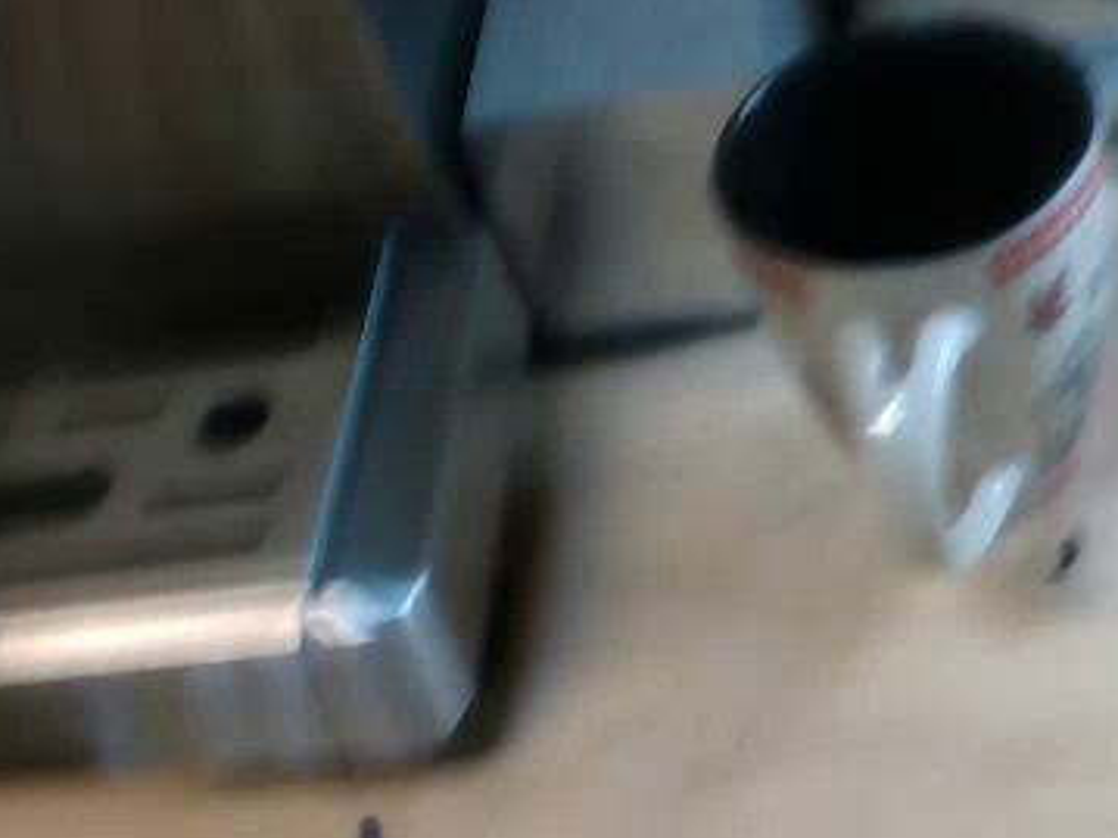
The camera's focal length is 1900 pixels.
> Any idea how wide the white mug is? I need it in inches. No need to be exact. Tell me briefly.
About 3 inches across.
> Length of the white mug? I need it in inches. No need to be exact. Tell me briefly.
Best guess, 4 inches.
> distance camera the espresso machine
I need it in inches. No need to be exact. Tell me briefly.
Depth: 17 inches.
